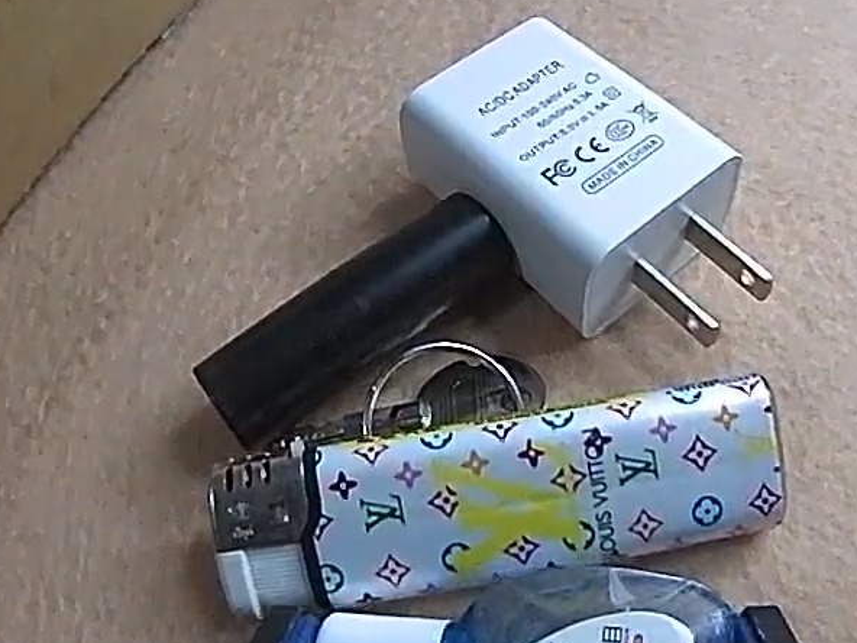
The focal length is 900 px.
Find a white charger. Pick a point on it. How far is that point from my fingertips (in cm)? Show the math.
Where the fingertips would meet: pixel (528, 642), depth ≈ 12.9 cm
White charger: pixel (607, 188), depth ≈ 12.9 cm
Ahead = object depth − fingertip depth = 12.9 − 12.9 = 0.0 cm
Right of the fingertips ≈ 1.2 cm
Down from the fingertips ≈ -6.7 cm
Straight-line distance = √(ahead² + right² + down²) = √(0.0² + 1.2² + (-6.7)²) = 6.8 cm
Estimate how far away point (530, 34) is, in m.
0.145
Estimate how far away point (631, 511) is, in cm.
12.1
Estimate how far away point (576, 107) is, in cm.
13.7
